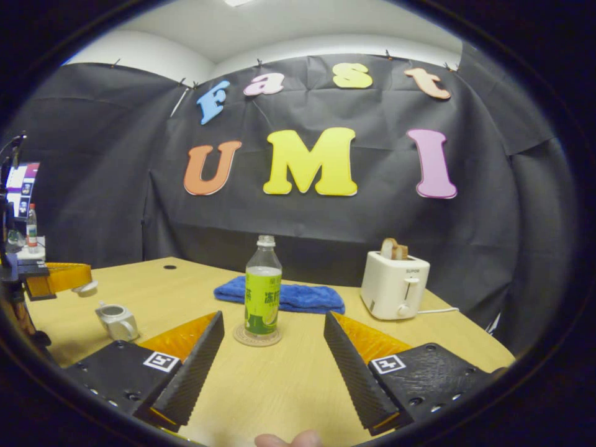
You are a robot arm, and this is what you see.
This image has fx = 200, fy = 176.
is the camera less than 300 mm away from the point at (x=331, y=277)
no

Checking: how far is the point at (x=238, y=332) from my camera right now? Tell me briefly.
308 mm, roughly.

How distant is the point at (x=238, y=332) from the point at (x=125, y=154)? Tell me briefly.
Best guess: 1258 mm.

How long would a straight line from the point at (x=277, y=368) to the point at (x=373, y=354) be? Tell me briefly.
Approximately 236 mm.

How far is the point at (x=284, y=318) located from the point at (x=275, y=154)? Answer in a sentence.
That's roughly 677 mm.

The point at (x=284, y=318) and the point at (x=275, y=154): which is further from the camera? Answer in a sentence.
The more distant is the point at (x=275, y=154).

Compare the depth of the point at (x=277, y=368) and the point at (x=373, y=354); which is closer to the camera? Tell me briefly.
The point at (x=373, y=354), I think.

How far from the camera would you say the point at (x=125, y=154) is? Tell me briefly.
Estimated at 791 mm.

